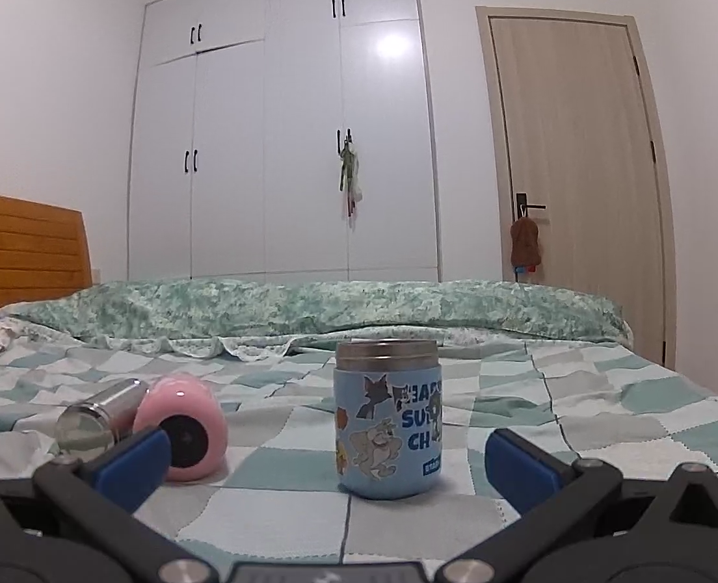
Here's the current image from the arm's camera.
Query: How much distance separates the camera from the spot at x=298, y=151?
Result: about 2.43 metres
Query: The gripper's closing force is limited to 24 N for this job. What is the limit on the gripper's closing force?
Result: The closing force is limited to 24 N.
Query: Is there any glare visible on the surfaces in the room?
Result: Yes, there is a bright spot of reflected light on the upper part of the white wardrobe.
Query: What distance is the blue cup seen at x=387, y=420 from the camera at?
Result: about 0.33 metres
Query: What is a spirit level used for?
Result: A spirit level is used to check whether a surface is perfectly horizontal or vertical.
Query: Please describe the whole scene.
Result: A gripper is reaching over a bed with a checked cover in a bedroom, with a rolled or folded green patterned bedding behind. A light blue container with cartoon stickers stands on the bed, and a rounded pink object and a shiny metal cylinder lie to its left. White wardrobe doors and a closed light wooden door are in the background.
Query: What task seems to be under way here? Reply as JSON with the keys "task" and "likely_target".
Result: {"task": "approaching an object on the bed, probably to grasp it", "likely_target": "light blue container with cartoon stickers"}
